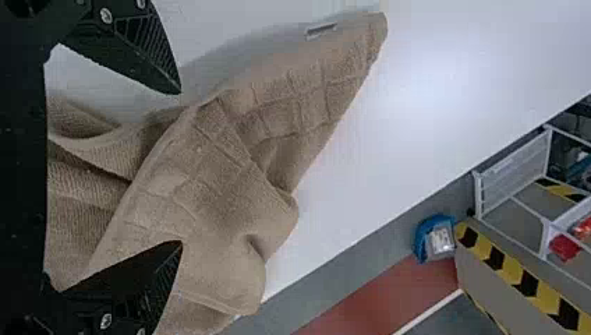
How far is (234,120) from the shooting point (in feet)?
0.77

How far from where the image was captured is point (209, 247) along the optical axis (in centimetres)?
25.6

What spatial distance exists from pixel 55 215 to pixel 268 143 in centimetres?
16.5

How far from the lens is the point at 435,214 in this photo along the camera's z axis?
6.053 feet

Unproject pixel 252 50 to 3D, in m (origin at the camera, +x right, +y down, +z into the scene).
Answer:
(-0.035, -0.085, 0.222)

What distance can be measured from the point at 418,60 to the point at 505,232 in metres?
1.93

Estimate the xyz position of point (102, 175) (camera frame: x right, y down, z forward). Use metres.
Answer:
(-0.143, 0.006, 0.217)

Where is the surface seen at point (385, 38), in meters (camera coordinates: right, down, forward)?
(0.071, -0.106, 0.250)

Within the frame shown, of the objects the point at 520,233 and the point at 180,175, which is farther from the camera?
the point at 520,233

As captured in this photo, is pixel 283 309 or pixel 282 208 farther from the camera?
pixel 283 309

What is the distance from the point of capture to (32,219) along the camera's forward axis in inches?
4.00

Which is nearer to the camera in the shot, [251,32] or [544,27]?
[251,32]

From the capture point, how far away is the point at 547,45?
338mm

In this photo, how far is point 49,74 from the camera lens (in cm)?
18.5

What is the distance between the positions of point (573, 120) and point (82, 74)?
2.59m

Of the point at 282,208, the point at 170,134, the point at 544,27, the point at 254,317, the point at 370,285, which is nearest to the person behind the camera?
the point at 170,134

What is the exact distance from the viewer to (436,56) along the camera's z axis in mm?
289

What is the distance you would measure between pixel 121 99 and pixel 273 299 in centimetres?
161.0

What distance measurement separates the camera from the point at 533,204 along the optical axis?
1866 mm

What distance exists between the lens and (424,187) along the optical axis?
368mm

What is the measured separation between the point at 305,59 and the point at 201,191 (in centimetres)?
13.1

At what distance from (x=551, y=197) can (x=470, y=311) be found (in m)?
1.54

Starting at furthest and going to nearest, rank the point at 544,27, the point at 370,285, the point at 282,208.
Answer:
the point at 370,285
the point at 544,27
the point at 282,208
